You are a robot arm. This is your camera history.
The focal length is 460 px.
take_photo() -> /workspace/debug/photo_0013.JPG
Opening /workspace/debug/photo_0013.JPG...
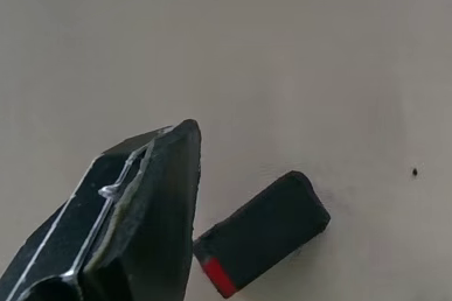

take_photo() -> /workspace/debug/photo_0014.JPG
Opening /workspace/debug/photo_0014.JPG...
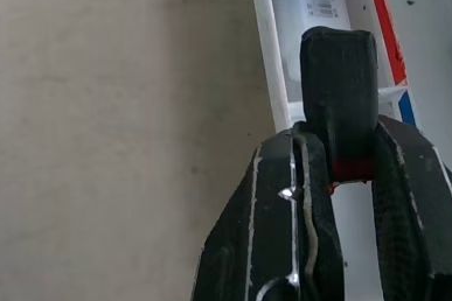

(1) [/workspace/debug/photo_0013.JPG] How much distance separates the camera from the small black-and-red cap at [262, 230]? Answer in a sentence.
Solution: It's about 4 in away.
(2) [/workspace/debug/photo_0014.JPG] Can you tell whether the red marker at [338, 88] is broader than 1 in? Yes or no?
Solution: no
